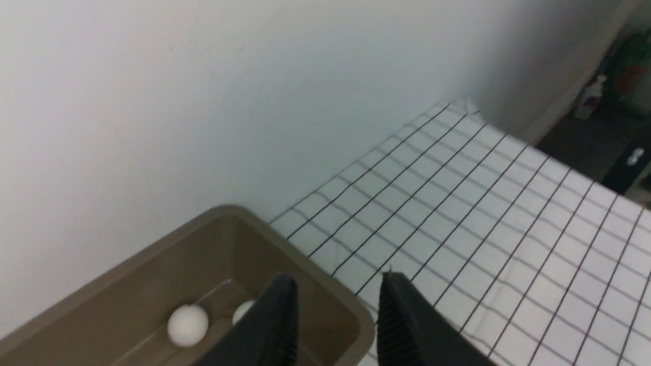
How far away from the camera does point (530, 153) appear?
0.763 meters

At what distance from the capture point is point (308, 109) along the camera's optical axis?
52.8 cm

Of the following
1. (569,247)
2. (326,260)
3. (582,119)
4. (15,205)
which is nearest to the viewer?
(15,205)

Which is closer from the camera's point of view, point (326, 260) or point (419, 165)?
point (326, 260)

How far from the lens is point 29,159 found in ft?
1.100

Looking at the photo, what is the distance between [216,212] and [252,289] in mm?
103

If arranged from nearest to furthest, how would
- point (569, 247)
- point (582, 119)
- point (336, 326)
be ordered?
point (336, 326) → point (569, 247) → point (582, 119)

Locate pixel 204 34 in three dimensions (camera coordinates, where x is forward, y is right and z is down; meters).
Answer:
(0.384, -0.099, -0.121)

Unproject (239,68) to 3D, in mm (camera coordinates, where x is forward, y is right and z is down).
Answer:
(427, -78, -104)

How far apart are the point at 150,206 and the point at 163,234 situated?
0.139ft

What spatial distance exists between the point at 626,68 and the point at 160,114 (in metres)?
2.249

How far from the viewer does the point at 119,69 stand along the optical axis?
34.8 cm

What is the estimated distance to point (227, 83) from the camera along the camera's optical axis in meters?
0.428

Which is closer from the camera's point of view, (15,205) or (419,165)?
(15,205)

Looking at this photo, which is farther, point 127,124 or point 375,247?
point 375,247

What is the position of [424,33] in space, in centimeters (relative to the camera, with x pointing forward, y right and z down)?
(61.9, 13.0, -19.8)

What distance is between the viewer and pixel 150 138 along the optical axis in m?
0.405

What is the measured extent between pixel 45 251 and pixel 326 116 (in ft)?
1.054

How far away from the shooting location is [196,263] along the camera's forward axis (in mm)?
500

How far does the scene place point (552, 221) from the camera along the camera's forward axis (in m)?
0.656

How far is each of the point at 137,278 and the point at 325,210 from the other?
0.865ft

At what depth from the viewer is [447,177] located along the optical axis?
0.704 m

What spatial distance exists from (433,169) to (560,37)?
611mm
